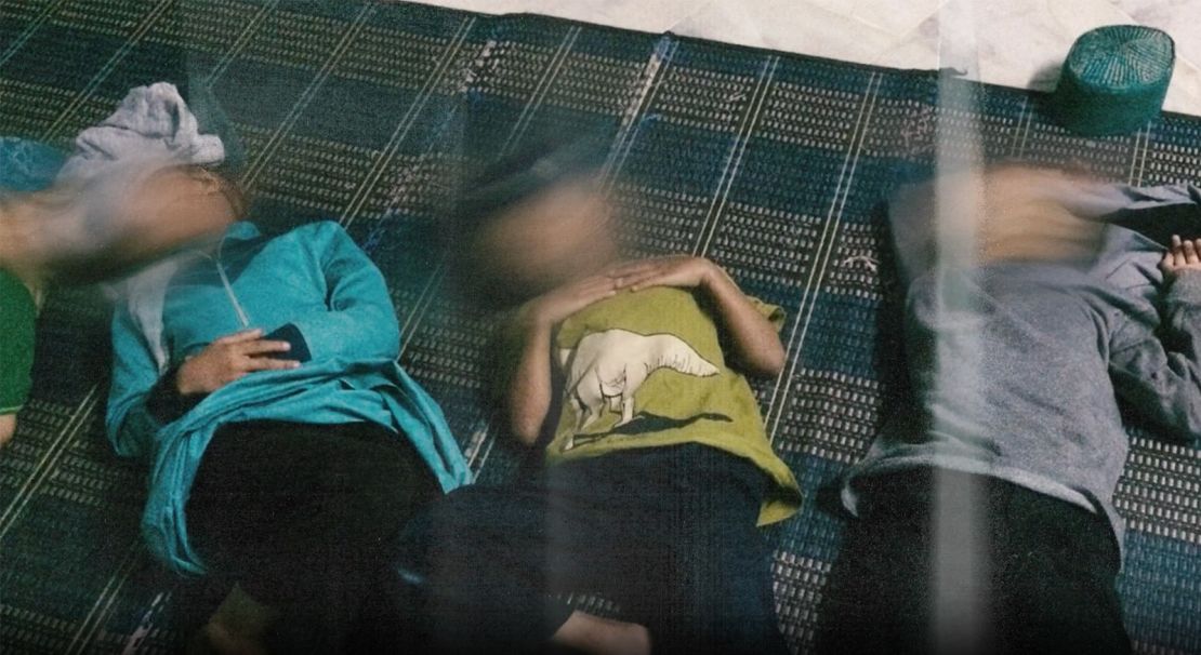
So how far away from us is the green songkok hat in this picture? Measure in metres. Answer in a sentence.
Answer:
The z-distance from the camera to the green songkok hat is 2.89 metres.
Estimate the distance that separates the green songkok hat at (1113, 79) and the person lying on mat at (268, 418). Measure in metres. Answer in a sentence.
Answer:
Measured in 3D, the distance from the green songkok hat at (1113, 79) to the person lying on mat at (268, 418) is 1.47 metres.
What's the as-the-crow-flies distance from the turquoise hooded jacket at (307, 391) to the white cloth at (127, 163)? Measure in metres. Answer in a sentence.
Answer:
Taking depth into account, the turquoise hooded jacket at (307, 391) and the white cloth at (127, 163) are 0.57 metres apart.
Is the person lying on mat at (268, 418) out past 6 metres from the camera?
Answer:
nope
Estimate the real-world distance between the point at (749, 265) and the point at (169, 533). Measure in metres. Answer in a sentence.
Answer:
Going straight from the point at (749, 265) to the point at (169, 533) covers 1.00 metres.
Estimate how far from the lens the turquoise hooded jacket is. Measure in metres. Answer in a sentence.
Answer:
Seen from the camera, the turquoise hooded jacket lies at a depth of 2.67 metres.
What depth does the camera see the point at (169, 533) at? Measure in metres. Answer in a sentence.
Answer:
Looking through the camera, the point at (169, 533) is about 2.60 metres away.
